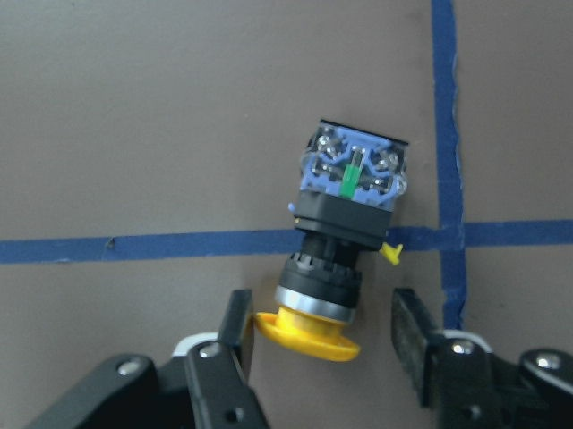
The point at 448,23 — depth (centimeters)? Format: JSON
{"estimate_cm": 17.1}
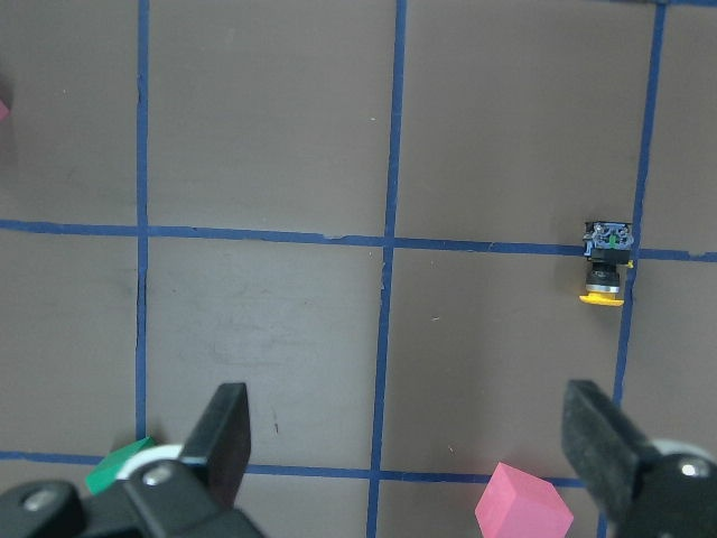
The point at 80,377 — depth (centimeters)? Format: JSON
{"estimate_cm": 51.9}
